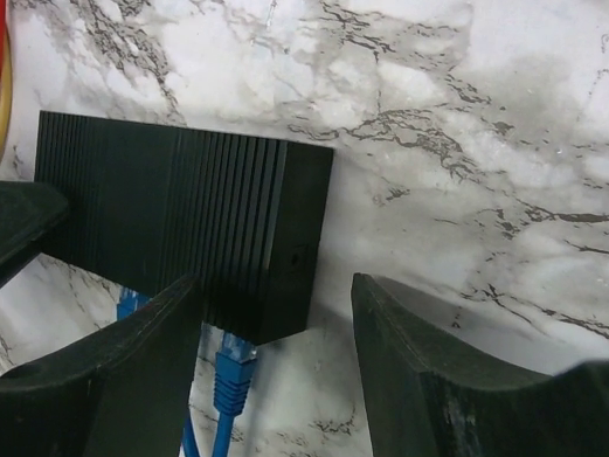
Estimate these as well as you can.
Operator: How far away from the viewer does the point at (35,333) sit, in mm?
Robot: Approximately 263 mm.
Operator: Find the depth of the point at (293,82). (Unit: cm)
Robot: Approximately 16.6 cm.
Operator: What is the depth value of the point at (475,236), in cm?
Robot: Approximately 13.5 cm.
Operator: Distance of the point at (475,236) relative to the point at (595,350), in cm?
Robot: Approximately 4.2 cm.
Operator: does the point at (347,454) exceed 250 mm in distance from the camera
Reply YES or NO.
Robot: NO.
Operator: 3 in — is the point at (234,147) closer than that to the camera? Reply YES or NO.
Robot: NO.
